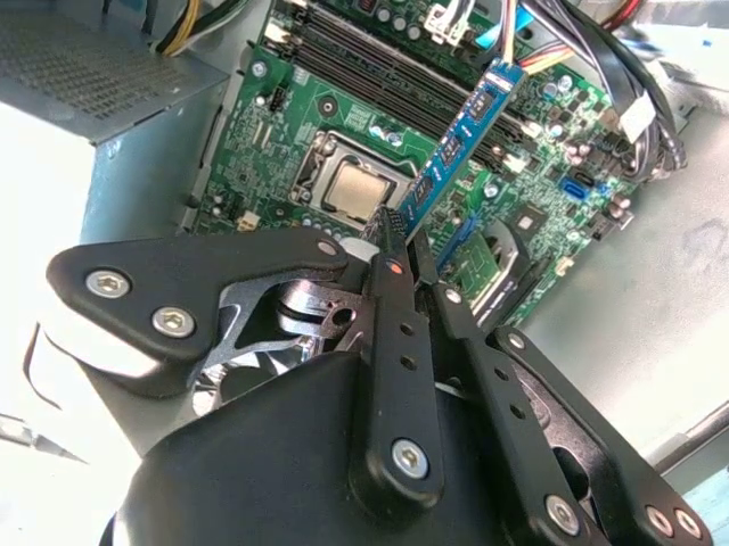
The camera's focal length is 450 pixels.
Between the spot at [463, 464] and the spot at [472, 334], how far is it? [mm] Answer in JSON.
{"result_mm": 42}

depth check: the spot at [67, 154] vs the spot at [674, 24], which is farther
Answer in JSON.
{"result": "spot at [674, 24]"}

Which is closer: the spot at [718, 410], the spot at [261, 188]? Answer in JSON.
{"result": "spot at [718, 410]"}

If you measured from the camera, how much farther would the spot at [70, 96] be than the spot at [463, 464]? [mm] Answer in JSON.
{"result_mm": 75}

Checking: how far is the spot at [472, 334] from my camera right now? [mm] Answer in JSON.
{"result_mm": 114}

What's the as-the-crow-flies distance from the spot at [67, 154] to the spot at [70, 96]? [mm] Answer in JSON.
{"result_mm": 31}

